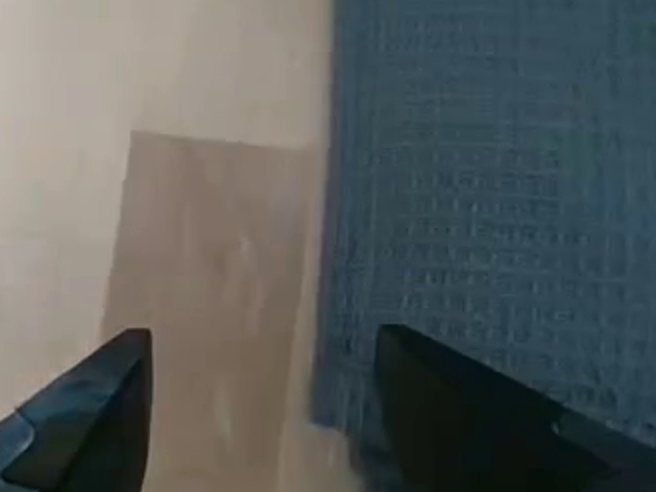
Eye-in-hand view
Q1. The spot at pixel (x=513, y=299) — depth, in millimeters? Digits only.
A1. 125

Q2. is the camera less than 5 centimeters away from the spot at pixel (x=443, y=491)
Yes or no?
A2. no

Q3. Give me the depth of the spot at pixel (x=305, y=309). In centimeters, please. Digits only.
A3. 14.8

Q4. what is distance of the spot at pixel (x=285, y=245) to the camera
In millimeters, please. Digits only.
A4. 150

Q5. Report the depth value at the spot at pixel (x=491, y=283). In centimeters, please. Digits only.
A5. 12.5

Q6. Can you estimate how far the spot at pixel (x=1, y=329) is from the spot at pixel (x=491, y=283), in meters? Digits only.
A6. 0.107

